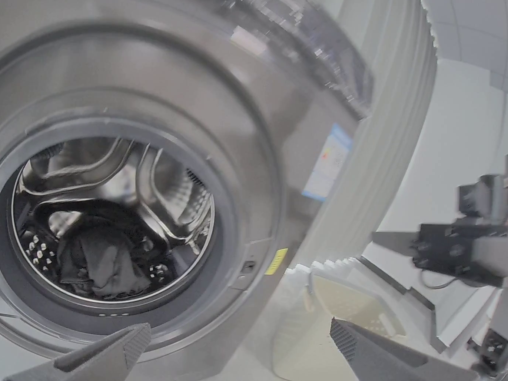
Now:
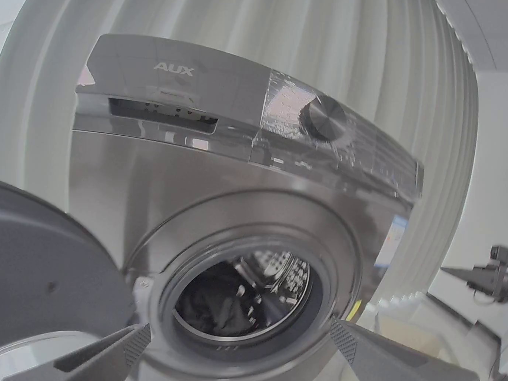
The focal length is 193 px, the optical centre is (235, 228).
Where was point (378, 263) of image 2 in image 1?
[308, 191]
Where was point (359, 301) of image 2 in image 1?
[283, 249]
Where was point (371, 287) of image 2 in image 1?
[298, 230]
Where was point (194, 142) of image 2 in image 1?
out of view
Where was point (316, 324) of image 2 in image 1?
[225, 278]
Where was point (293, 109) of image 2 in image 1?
out of view
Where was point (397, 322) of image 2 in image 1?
[333, 281]
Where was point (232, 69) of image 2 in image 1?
out of view
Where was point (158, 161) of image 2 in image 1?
out of view
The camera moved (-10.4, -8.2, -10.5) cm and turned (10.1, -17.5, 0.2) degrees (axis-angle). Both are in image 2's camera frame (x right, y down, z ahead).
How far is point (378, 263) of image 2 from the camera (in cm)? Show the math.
In image 1: (308, 191)
Lens distortion: too large to triangulate
Depth by eye ≈ 33.6 cm
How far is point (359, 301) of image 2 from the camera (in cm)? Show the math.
In image 1: (283, 249)
Lens distortion: too large to triangulate
Depth by eye ≈ 36.8 cm
